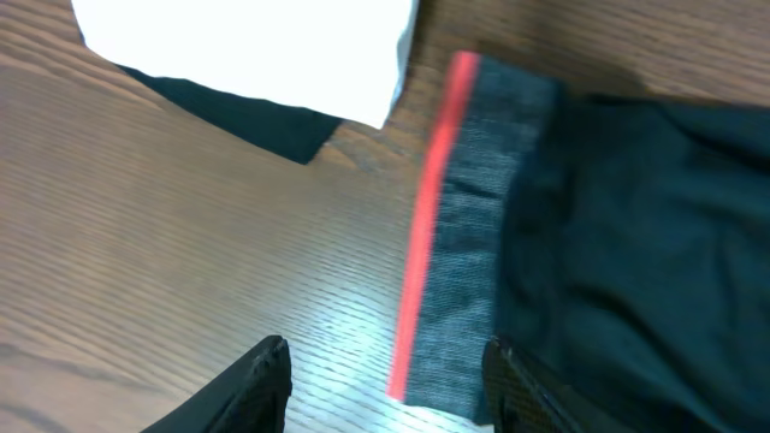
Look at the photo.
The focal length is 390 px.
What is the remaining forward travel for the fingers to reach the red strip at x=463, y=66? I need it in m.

0.169

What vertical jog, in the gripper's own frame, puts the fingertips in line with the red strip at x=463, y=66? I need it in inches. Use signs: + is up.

2.0

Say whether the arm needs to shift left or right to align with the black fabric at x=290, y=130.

left

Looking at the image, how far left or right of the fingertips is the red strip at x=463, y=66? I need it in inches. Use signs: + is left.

-1.7

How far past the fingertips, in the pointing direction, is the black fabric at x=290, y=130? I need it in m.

0.166

